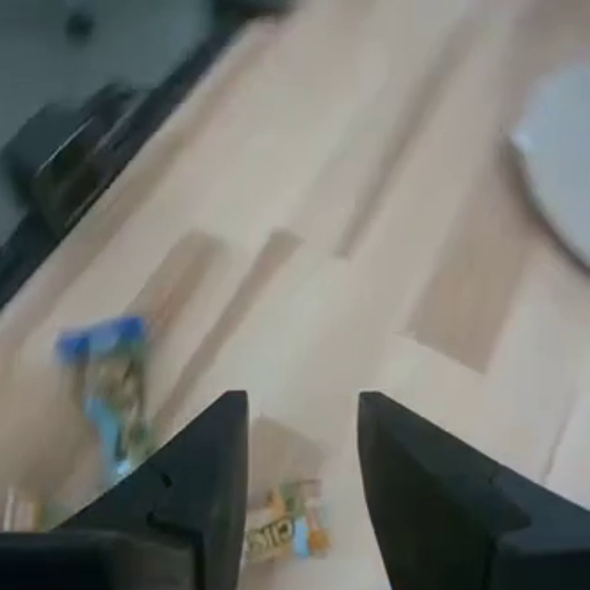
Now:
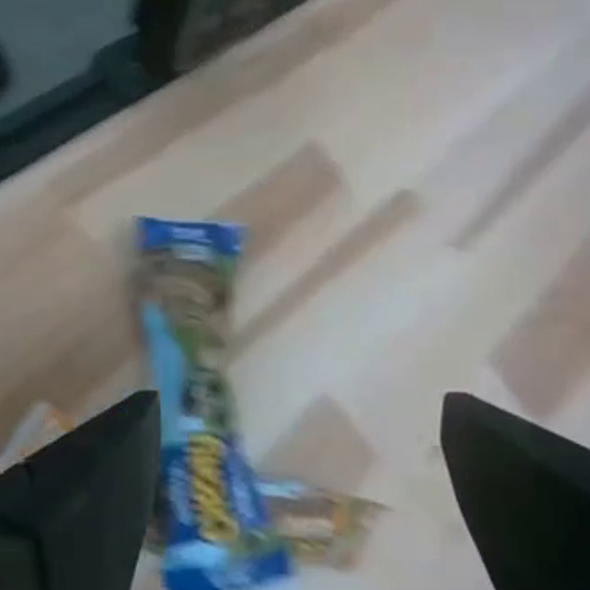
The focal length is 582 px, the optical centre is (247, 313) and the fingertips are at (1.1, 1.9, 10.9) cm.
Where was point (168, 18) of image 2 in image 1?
[32, 197]
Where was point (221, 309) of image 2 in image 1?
[135, 377]
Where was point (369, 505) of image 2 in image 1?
[306, 485]
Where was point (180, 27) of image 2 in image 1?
[41, 200]
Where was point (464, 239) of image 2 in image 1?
[346, 246]
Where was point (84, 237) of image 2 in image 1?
[33, 367]
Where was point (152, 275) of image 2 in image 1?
[85, 374]
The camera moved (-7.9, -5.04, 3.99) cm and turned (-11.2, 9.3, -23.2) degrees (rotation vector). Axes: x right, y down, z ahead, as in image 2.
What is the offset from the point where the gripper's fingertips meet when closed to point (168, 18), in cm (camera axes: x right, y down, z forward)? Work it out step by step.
Same point in image 1: (32, 197)
Lens distortion: small
With the camera's turn undone = (32, 197) rotated by (11.2, -9.3, 23.2) degrees = (-3, -49)
Disparity in x = -3 - 168 = -171 px
Pixels from centre = -3 - 247 = -250 px
Depth = (focal length * move right - pixels from centre * move ahead) / disparity = (582 * (-7.9) - (-250) * 3.99) / (-171) = (-4597.8 - (-997.5)) / (-171) = -3600.3 / (-171) = 21.1 cm
Right of the camera = (x - centre x) * depth / focal length = (168 - 247) * 21.1 / 582 = -2.9 cm
Down from the camera = (y - centre y) * depth / focal length = (18 - 313) * 21.1 / 582 = -10.7 cm
From the fingertips = (right, down, depth) - fingertips = (-2.9, -10.7, 21.1) - (1.1, 1.9, 10.9) = (-4.0, -12.6, 10.2) cm
Between the fingers? no
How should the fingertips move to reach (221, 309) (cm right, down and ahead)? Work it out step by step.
Same point in image 1: (135, 377)
Lens distortion: small
With the camera's turn undone = (135, 377) rotated by (11.2, -9.3, 23.2) degrees = (40, 194)
Disparity in x = 40 - 221 = -181 px
Pixels from centre = 40 - 247 = -207 px
Depth = (focal length * move right - pixels from centre * move ahead) / disparity = (582 * (-7.9) - (-207) * 3.99) / (-181) = (-4597.8 - (-825.93)) / (-181) = -3771.87 / (-181) = 20.8 cm
Right of the camera = (x - centre x) * depth / focal length = (221 - 247) * 20.8 / 582 = -0.9 cm
Down from the camera = (y - centre y) * depth / focal length = (309 - 313) * 20.8 / 582 = -0.1 cm
From the fingertips = (right, down, depth) - fingertips = (-0.9, -0.1, 20.8) - (1.1, 1.9, 10.9) = (-2.0, -2.0, 9.9) cm
Between the fingers? no
